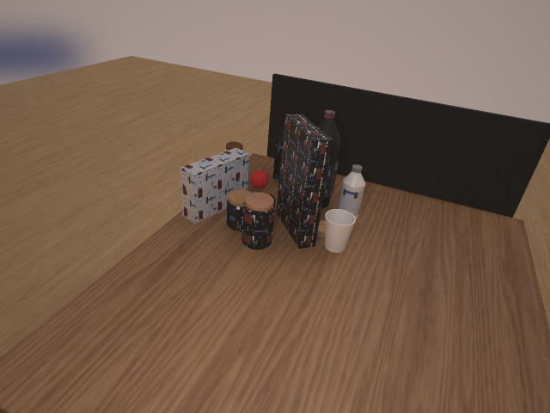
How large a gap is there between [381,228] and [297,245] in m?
0.294

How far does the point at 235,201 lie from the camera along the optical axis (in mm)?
1099

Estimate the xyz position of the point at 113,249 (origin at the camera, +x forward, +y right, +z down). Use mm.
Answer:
(2327, -948, 255)

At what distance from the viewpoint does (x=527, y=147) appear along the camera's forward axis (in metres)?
1.380

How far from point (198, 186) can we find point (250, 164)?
1.480 ft

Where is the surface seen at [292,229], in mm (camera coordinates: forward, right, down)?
(1130, 51, 65)

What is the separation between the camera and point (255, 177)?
134.4 cm

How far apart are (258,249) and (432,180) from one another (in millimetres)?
859

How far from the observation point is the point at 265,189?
4.506 ft

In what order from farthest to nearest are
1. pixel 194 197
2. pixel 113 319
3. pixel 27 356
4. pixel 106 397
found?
pixel 194 197 > pixel 113 319 > pixel 27 356 > pixel 106 397

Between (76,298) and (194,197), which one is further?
(194,197)

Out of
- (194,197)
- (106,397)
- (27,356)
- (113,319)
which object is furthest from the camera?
(194,197)

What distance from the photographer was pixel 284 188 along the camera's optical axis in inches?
45.33

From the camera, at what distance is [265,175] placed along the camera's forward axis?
1.355m

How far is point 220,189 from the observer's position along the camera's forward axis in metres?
1.191

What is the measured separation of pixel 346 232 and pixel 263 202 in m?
0.238

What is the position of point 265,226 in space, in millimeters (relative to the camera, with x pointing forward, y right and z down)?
(1041, -26, 53)

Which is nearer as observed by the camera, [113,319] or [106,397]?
[106,397]

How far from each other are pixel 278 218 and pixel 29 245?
5.935ft

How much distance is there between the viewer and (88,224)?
2524 millimetres

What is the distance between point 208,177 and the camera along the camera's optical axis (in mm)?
1130

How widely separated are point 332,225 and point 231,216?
0.940 ft

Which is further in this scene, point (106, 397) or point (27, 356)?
point (27, 356)
